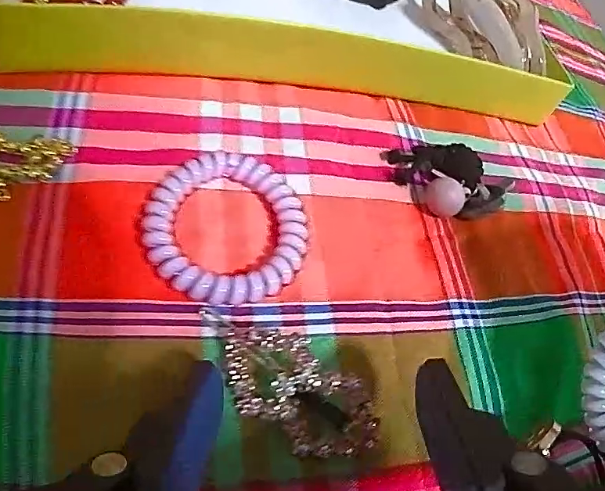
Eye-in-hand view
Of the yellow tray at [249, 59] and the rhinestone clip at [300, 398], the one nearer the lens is the rhinestone clip.
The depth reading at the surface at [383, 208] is 178 mm.
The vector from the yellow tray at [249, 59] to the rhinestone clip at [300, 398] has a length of 130 mm.
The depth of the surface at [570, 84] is 218 mm.
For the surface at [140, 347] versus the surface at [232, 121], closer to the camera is the surface at [140, 347].
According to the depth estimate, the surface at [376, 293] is 158 mm from the camera.
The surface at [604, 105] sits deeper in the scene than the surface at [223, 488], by 176 mm.
